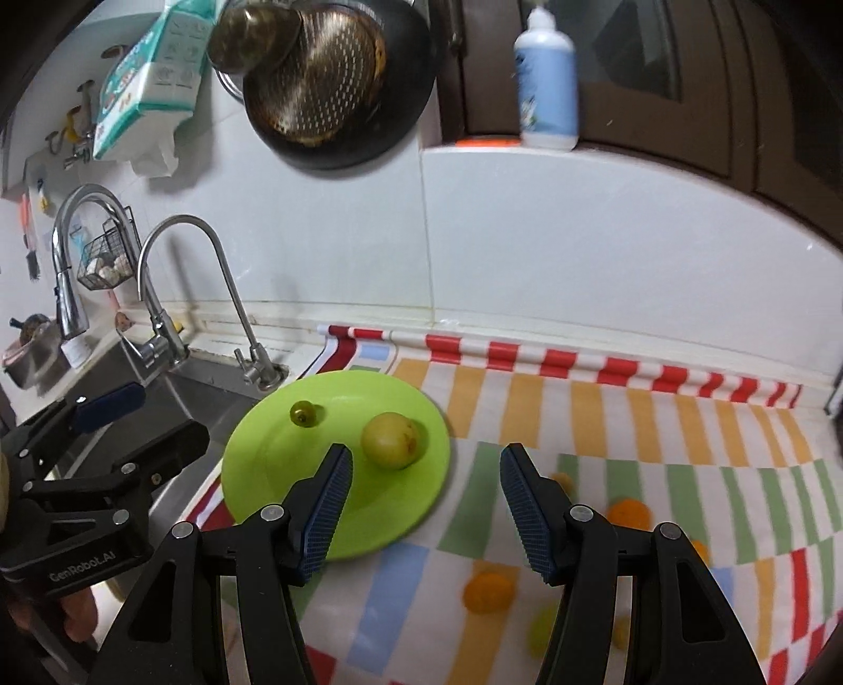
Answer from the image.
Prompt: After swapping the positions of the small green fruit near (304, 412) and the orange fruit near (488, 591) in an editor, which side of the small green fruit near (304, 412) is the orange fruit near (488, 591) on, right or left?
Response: left

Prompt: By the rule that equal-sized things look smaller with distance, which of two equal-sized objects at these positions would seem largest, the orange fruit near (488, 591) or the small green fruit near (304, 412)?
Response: the orange fruit

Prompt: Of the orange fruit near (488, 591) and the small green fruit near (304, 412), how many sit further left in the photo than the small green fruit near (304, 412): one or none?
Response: none

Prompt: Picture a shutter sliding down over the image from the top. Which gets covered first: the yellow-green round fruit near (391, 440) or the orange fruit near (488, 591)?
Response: the yellow-green round fruit

